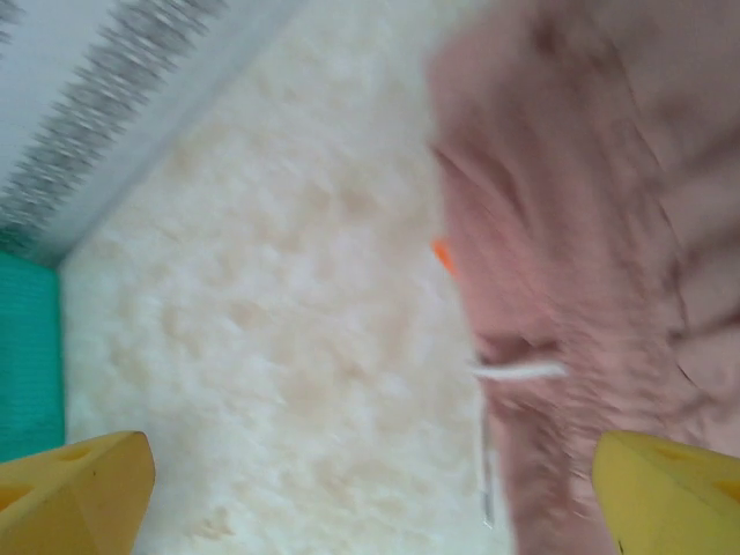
Guess how far the spot at pixel (679, 524) is from the lens. In cm, please. No need to be exact. Don't use digits. Answer: seven centimetres
Looking at this photo, is the spot at pixel (108, 87) or the spot at pixel (94, 273) farther from where the picture was taken? Answer: the spot at pixel (94, 273)
does the camera sit more than 90 centimetres from the spot at pixel (88, 427)
(yes/no) Answer: no
